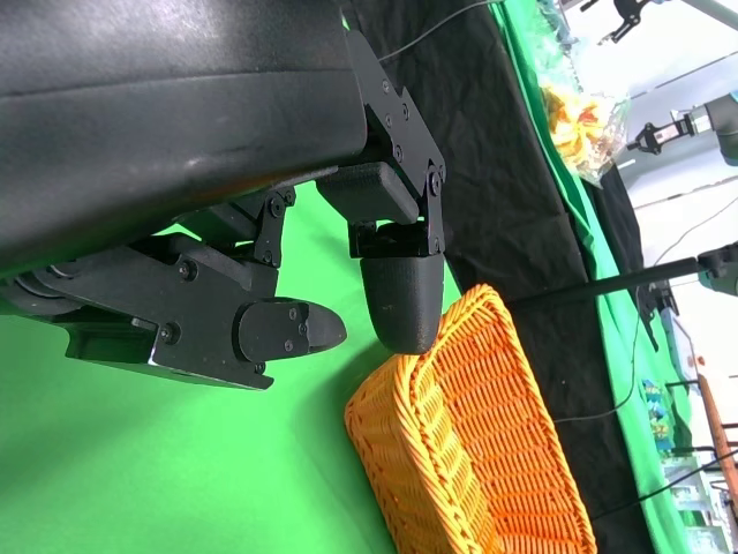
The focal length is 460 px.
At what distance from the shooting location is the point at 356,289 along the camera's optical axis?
0.391 meters

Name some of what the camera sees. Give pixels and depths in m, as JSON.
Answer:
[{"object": "basket", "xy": [484, 451], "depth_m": 0.427}]

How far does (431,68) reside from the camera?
0.737 metres

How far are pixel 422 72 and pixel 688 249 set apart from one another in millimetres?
1280

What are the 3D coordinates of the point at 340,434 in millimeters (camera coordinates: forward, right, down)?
(329, -26, 114)

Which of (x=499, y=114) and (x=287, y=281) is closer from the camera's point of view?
(x=287, y=281)

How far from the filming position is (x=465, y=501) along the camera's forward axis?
1.317 ft

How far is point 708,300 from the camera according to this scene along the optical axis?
1.622m

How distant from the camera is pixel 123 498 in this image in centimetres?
20.7

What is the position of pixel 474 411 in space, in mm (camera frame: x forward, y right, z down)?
(425, 92, 125)

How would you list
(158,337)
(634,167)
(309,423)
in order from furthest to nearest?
1. (634,167)
2. (309,423)
3. (158,337)

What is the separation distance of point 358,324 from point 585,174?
0.606 meters

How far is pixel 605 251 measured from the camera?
33.20 inches

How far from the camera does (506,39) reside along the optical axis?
693mm

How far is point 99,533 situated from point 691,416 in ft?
4.198

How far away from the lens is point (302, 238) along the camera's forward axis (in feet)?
1.151

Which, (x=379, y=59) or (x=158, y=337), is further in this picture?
(x=379, y=59)

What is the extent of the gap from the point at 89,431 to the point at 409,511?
201mm
